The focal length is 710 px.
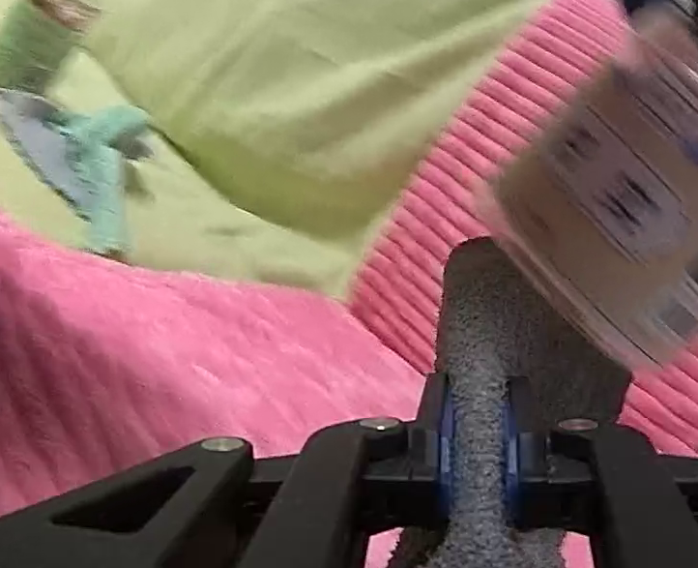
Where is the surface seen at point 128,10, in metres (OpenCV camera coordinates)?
(-0.344, -0.399, 1.004)

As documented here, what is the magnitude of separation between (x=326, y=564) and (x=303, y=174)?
767mm

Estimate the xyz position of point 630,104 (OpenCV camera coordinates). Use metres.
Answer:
(0.073, -0.046, 0.175)

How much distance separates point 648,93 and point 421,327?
54.1 cm

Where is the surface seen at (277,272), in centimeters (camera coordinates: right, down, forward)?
(-7.5, -1.2, 75.8)

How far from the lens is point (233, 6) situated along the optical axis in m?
0.906

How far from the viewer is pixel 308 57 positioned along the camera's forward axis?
83.5 cm

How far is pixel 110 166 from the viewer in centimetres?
63.1

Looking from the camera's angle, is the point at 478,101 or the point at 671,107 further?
the point at 478,101

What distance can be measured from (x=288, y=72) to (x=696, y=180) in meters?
0.731

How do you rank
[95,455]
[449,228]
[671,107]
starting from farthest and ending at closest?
[449,228] > [95,455] > [671,107]

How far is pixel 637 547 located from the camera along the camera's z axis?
2.50 inches

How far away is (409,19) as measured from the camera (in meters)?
0.791

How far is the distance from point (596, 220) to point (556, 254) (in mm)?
15

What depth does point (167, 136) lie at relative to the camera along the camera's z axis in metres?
0.909

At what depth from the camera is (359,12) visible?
0.820 m

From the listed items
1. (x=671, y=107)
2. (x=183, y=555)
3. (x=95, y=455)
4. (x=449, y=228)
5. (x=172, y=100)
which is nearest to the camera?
(x=183, y=555)

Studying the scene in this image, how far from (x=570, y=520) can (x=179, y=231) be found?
0.651 metres

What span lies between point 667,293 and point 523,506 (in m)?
0.105

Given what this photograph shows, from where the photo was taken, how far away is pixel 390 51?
79.1cm

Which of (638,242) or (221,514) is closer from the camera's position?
(221,514)

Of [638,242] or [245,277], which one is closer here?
[638,242]

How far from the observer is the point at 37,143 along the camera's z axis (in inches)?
23.73
